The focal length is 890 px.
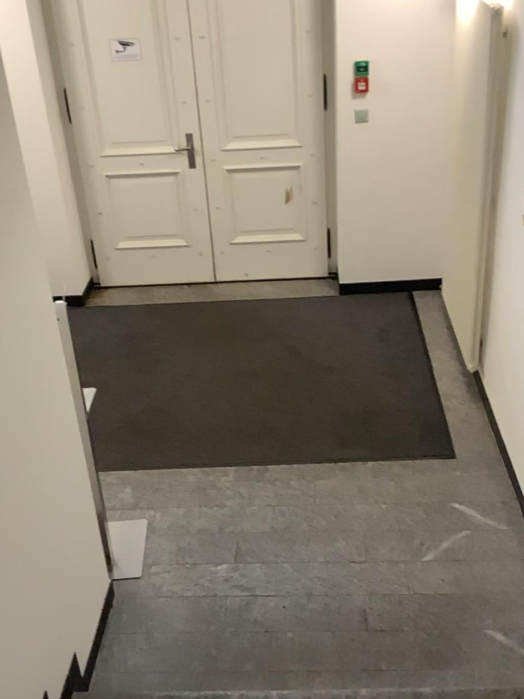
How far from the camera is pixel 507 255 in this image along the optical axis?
4588 millimetres

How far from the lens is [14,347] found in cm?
273

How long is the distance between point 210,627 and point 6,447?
1.54 m

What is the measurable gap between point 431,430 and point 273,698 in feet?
6.80

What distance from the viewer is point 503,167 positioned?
15.2 ft

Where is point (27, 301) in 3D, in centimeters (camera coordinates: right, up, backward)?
(-76, 16, -288)

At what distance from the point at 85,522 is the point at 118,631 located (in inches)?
22.6

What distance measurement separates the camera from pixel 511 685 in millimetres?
3289

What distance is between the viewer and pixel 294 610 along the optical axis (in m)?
3.83

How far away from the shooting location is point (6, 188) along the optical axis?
2.68m

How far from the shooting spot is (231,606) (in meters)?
3.88

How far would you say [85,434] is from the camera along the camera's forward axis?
3665 mm

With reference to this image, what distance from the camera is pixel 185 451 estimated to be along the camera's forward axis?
489cm

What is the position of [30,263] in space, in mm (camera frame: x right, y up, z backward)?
(-764, 284, -2939)

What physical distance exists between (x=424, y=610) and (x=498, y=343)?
1668 mm

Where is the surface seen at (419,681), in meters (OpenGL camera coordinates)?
(0.59, -1.25, -3.33)
